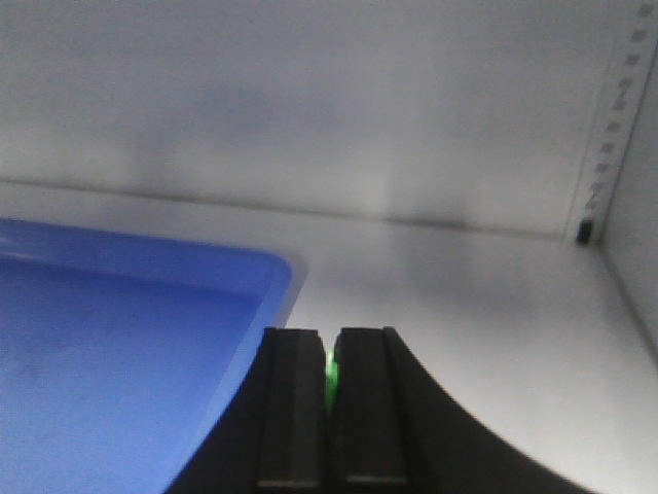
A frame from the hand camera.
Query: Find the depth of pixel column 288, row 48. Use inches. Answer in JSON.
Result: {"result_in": 19.0}
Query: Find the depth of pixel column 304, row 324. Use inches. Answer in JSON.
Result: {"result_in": 15.4}
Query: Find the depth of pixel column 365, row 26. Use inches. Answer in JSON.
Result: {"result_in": 18.1}
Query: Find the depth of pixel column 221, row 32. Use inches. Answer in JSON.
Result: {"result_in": 19.3}
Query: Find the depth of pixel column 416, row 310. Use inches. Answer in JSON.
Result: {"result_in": 16.4}
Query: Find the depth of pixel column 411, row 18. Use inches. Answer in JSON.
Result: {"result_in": 17.7}
